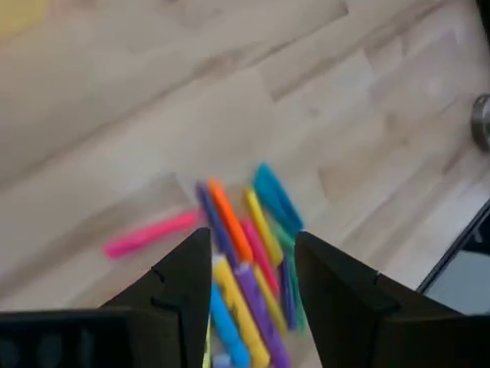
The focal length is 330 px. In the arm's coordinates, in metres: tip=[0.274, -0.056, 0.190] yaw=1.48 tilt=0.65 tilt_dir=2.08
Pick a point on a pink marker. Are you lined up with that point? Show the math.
Pink marker: at (135, 240)
Where the gripper would land if lowered straight down: (119, 210)
Gap right in the image ≈ 0.011 m
Gap up in the image ≈ -0.024 m
Image right, in the arm's axes = (cos(yaw), sin(yaw)) = (cos(1.48), sin(1.48)) = (0.091, 0.996)
Image up, in the arm's axes = (-sin(yaw), cos(yaw)) = (-0.996, 0.091)
Move = gap right · image right + gap up · image up = 0.011 · (0.091, 0.996) + (-0.024) · (-0.996, 0.091) = (0.025, 0.009) m
Goal = tip + move = (0.274, -0.056) + (0.025, 0.009) = (0.299, -0.047) m
Distance to move = √(0.025² + 0.009²) = 0.027 m
Lined up (within 0.02 m)? 0.027 ≥ 0.02, so no
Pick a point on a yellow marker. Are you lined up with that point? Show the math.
Yellow marker: at (276, 255)
Where the gripper would land if lowered straight down: (119, 210)
Gap right in the image ≈ 0.147 m
Gap up in the image ≈ -0.049 m
Image right, in the arm's axes = (cos(yaw), sin(yaw)) = (cos(1.48), sin(1.48)) = (0.091, 0.996)
Image up, in the arm's axes = (-sin(yaw), cos(yaw)) = (-0.996, 0.091)
Move = gap right · image right + gap up · image up = 0.147 · (0.091, 0.996) + (-0.049) · (-0.996, 0.091) = (0.062, 0.142) m
Goal = tip + move = (0.274, -0.056) + (0.062, 0.142) = (0.336, 0.086) m
Distance to move = √(0.062² + 0.142²) = 0.155 m
Lined up (within 0.02 m)? 0.155 ≥ 0.02, so no
